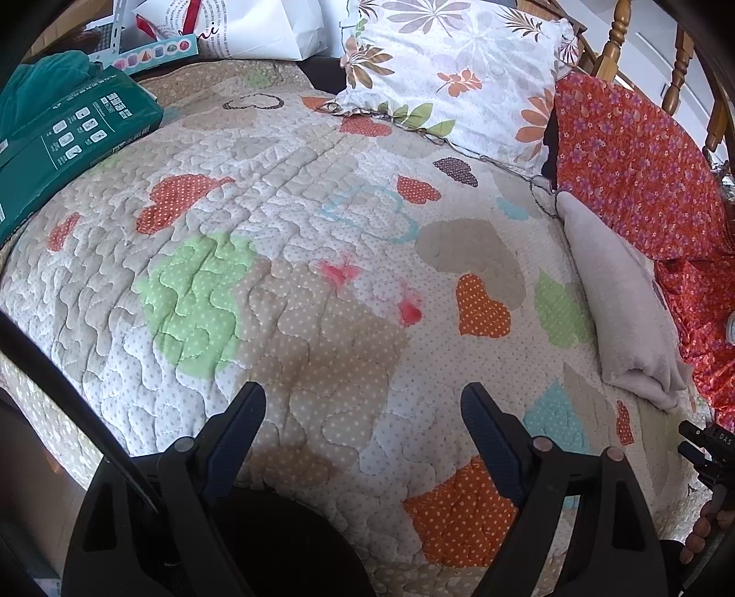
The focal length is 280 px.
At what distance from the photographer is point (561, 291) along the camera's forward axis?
241 millimetres

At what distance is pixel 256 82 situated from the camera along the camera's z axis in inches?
17.16

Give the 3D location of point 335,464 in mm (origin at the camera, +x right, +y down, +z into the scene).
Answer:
(-14, 76, 122)

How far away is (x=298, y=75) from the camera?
1.606 feet

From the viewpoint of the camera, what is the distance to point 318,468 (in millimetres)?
120

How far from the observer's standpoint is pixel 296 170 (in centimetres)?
26.0

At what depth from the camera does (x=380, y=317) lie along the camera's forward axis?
17.1cm

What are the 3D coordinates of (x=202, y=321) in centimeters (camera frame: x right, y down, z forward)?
(-9.0, 0.8, 14.0)

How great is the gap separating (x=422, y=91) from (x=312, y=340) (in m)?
0.462

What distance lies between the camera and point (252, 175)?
23.1cm

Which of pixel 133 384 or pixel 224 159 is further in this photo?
pixel 224 159

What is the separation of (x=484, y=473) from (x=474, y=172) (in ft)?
1.311

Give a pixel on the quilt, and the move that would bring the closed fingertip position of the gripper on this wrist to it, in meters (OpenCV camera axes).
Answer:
(284, 221), offset (-0.061, -0.101, 0.074)

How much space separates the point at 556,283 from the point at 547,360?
4.39 inches

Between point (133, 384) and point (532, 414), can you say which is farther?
point (532, 414)

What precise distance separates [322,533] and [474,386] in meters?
0.096

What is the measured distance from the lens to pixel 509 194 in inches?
14.21

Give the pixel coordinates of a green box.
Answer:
[60,142]

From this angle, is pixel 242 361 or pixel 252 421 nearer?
pixel 252 421

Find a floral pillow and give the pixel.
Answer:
[450,69]

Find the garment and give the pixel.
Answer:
[615,294]
